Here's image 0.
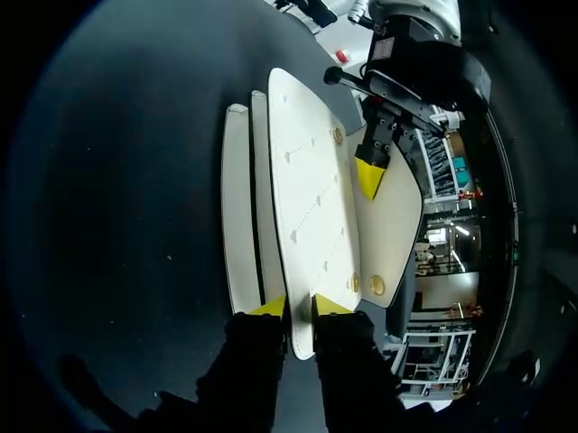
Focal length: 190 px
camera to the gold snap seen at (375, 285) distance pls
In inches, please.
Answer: 6.7
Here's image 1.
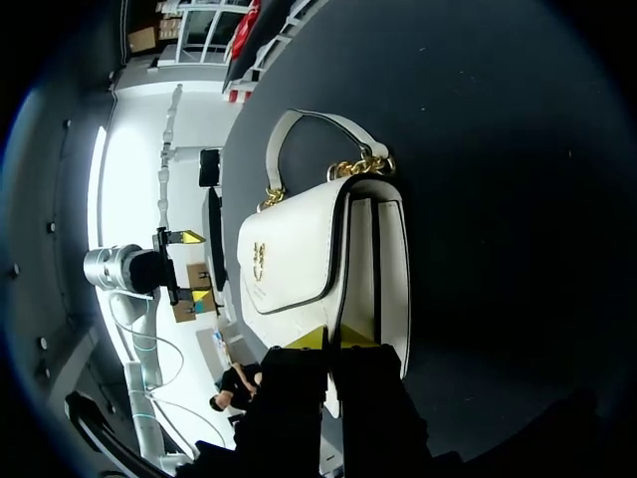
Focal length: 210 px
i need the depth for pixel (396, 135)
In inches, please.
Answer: 4.5
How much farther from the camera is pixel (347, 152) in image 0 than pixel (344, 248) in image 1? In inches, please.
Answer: 3.9
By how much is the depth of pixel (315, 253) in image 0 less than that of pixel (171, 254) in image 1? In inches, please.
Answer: 76.5
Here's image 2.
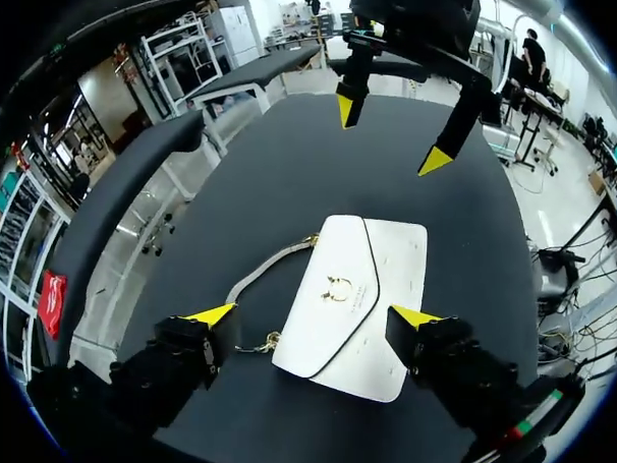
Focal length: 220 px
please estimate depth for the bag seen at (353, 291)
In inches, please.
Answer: 8.3
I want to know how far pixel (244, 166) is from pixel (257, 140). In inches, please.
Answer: 4.4
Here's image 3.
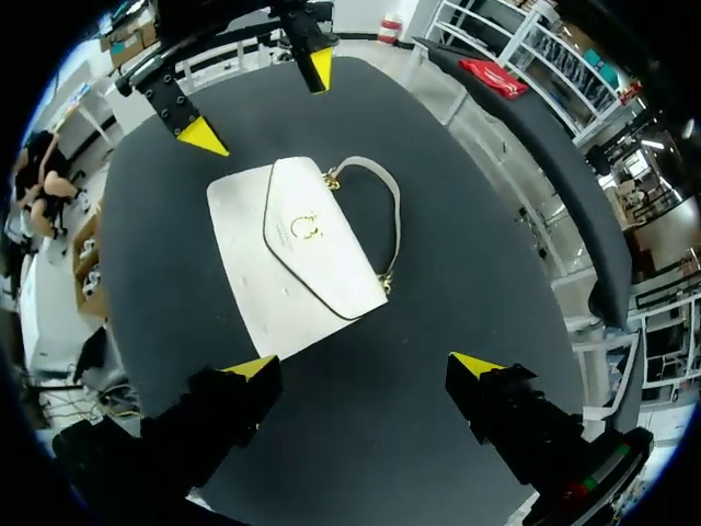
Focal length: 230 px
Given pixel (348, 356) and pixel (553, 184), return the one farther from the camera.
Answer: pixel (553, 184)
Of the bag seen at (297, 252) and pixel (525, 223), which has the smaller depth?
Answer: bag seen at (297, 252)
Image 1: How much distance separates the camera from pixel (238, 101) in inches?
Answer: 101.4
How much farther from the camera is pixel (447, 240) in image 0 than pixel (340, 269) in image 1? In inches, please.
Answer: 140.8
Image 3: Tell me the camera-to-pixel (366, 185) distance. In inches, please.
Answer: 12.2
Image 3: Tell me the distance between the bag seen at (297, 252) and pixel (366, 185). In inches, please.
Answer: 6.4
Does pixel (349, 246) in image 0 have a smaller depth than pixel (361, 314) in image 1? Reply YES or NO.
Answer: NO
